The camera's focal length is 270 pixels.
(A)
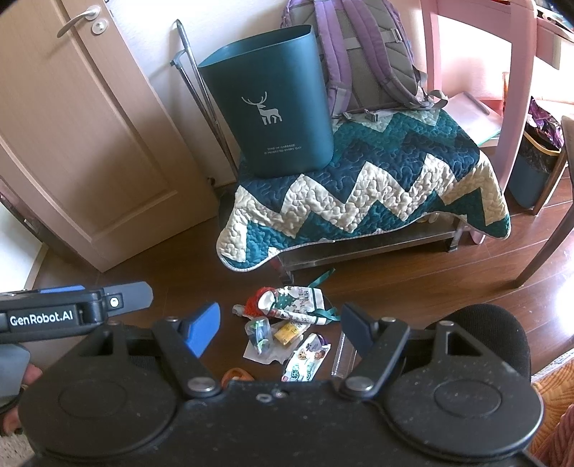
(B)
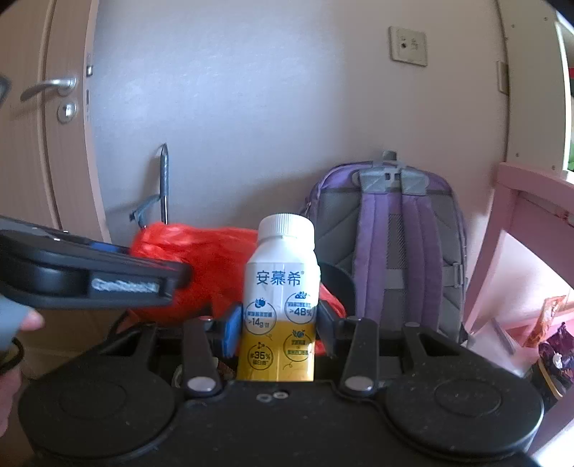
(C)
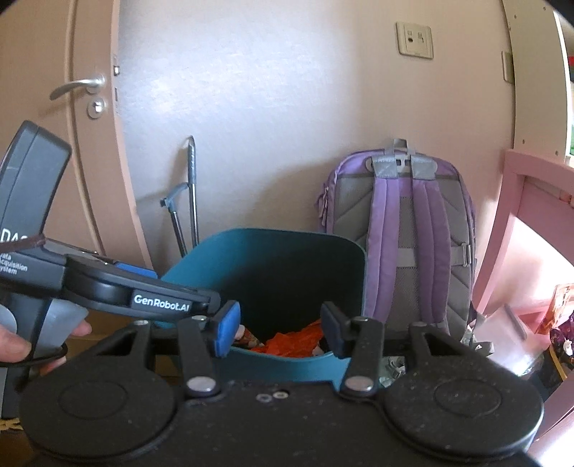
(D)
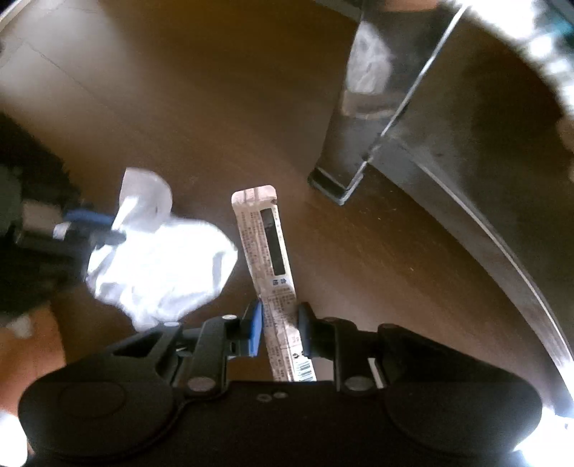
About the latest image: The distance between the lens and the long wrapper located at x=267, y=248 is 6.0 in.
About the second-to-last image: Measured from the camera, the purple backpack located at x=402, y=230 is 18.7 in away.
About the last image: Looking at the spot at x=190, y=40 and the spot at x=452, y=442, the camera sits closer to the spot at x=452, y=442.
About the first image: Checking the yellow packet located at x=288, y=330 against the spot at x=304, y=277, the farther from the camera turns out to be the spot at x=304, y=277.
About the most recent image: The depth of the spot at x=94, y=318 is 8.7 in.
